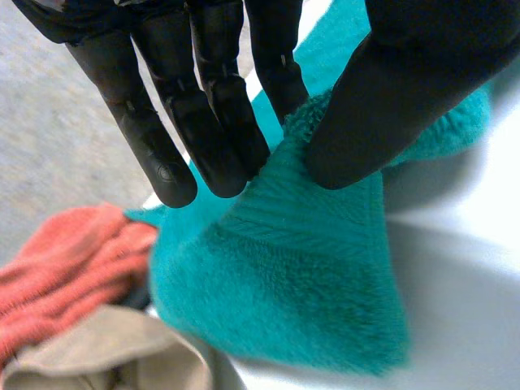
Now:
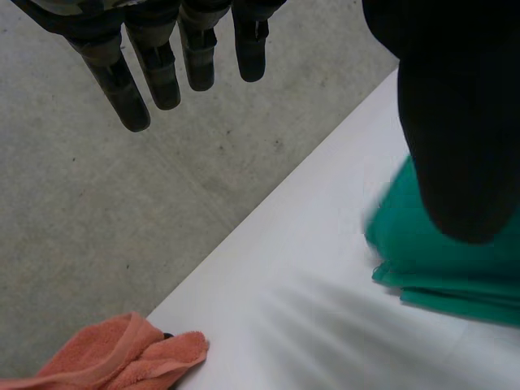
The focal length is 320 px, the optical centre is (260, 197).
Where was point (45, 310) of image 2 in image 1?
[10, 231]
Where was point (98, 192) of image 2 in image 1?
[41, 94]
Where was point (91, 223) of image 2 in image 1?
[40, 130]
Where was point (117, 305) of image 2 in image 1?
hidden
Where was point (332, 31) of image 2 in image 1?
out of view
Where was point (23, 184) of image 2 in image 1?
out of view
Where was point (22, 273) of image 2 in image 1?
out of view
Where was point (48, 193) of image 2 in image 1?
out of view
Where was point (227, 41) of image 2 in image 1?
out of view
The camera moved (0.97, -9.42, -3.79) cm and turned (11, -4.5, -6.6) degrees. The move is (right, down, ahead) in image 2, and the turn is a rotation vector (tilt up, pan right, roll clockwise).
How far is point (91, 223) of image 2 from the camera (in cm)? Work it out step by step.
Match in image 1: (40, 130)
Lens distortion: small
With the camera's turn undone = (40, 130) rotated by (-11, 4.5, 6.6) degrees = (85, 172)
Shift in y = 172 - 223 = -51 px
Pixels from centre = 172 - 197 = -25 px
Depth = (focal length × move down - pixels from centre × move ahead) / shift = (320 × (-9.42) - (-25) × (-3.79)) / (-51) = (-3014.4 - 94.75) / (-51) = -3109.15 / (-51) = 61.0 cm
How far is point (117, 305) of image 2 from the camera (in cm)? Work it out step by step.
Match in image 1: hidden, so can't triangulate
Depth ≈ 62.2 cm
